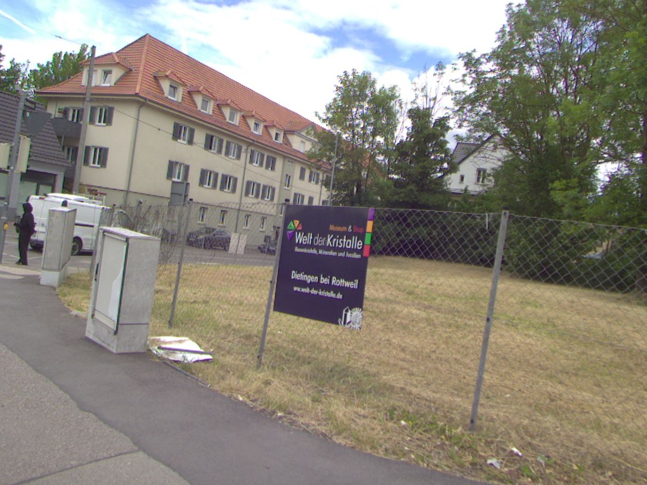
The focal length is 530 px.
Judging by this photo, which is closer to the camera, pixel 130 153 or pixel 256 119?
pixel 130 153

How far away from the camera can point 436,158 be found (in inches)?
1435

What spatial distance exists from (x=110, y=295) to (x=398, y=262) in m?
25.9

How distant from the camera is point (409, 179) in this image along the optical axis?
34.8 metres

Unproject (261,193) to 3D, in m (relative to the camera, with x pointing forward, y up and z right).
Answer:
(51.46, 4.56, -6.11)

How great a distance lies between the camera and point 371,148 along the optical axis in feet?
109

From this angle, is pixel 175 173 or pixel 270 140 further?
pixel 270 140

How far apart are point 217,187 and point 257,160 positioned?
6.70m

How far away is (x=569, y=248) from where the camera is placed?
3156cm

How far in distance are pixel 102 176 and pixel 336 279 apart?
3635cm

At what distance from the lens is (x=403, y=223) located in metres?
35.9

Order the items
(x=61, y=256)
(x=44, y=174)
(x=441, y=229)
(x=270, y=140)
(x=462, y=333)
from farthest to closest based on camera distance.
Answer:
(x=270, y=140), (x=441, y=229), (x=44, y=174), (x=61, y=256), (x=462, y=333)

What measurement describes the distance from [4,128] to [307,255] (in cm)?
3079

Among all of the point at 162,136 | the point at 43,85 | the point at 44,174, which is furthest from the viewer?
the point at 43,85

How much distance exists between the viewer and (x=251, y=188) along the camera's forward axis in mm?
50095

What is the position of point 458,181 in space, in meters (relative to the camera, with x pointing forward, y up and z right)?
(45.40, 4.95, 11.26)

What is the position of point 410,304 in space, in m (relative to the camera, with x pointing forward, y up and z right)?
(10.11, -1.11, 1.61)

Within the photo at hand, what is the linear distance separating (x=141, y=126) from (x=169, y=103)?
10.2 feet

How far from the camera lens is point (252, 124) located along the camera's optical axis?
162ft

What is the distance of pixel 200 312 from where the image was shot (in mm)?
7238

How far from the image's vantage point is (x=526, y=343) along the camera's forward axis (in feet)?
25.3

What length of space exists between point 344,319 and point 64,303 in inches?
192
